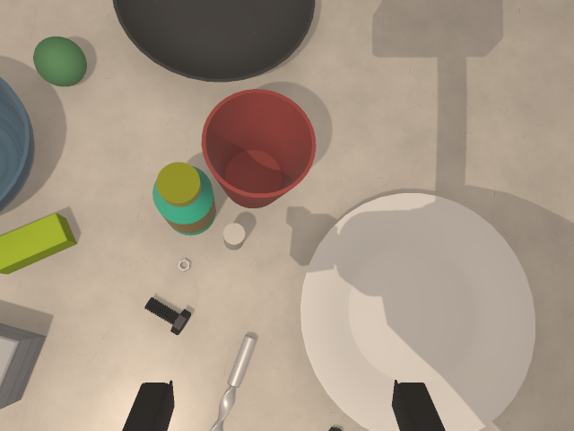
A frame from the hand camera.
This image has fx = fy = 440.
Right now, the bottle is 0.189 m from the gripper tips.
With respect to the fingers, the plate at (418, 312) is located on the right.
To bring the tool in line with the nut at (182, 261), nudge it left.
